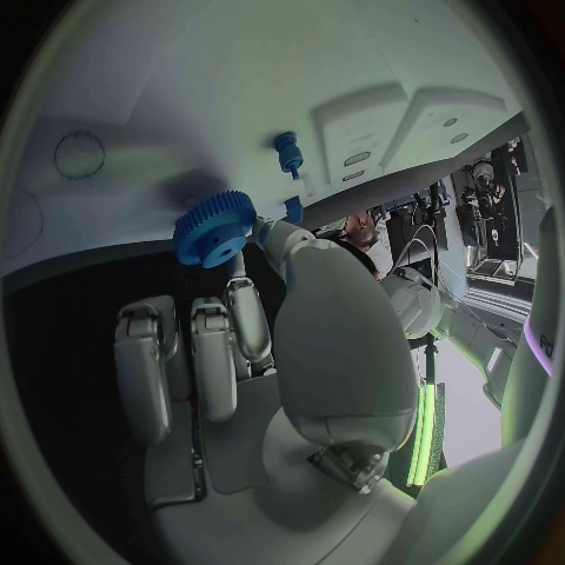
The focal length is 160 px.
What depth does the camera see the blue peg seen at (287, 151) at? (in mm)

78 millimetres

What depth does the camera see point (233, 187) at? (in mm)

112 millimetres

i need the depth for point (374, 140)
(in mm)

83 millimetres

